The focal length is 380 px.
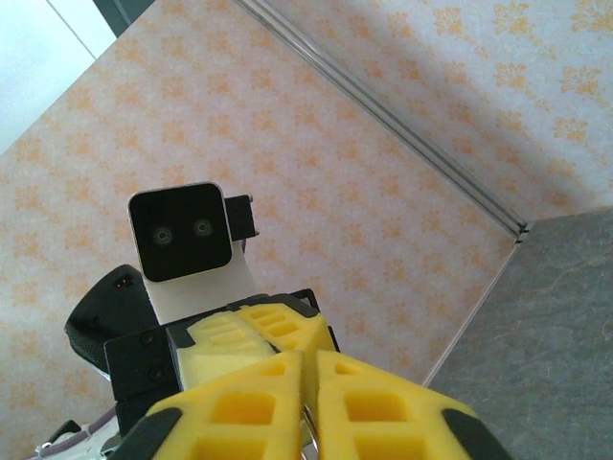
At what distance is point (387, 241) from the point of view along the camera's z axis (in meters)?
0.832

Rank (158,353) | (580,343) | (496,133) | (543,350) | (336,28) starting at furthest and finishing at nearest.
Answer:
(336,28) > (496,133) > (543,350) > (580,343) > (158,353)

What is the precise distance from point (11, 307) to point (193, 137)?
483 millimetres

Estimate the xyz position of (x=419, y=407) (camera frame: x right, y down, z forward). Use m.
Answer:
(0.019, 0.031, 0.064)

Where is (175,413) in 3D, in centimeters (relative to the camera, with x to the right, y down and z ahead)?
(-2.3, 3.1, 6.3)

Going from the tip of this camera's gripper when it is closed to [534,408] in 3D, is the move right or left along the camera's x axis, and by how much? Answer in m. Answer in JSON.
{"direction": "right", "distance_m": 0.295}

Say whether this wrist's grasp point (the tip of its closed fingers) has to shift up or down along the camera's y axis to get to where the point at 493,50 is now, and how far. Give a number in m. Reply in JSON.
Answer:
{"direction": "up", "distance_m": 0.294}

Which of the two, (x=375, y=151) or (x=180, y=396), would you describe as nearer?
(x=180, y=396)

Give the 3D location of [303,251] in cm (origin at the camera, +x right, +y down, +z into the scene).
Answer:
(-1.5, 5.3, 80.5)

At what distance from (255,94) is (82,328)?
68.9 centimetres

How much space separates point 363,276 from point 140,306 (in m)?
0.621

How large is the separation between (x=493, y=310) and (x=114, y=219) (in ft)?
2.515

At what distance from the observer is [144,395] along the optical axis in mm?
159

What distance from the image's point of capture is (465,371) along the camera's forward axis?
0.653 metres

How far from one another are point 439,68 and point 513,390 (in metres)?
0.528

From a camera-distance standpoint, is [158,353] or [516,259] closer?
[158,353]

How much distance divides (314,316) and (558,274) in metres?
0.639

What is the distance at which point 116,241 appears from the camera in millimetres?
753

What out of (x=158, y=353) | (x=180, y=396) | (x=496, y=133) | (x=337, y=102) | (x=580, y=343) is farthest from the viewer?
(x=337, y=102)

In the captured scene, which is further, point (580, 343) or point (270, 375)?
point (580, 343)

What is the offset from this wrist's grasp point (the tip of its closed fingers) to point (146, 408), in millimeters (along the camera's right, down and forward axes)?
(-70, 42, 65)

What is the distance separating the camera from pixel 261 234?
79.6 cm

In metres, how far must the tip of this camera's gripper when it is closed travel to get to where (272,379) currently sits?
0.021

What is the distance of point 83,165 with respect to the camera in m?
0.757

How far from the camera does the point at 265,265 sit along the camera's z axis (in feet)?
2.596

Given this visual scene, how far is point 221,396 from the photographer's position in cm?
7.0

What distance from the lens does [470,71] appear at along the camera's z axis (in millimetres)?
604
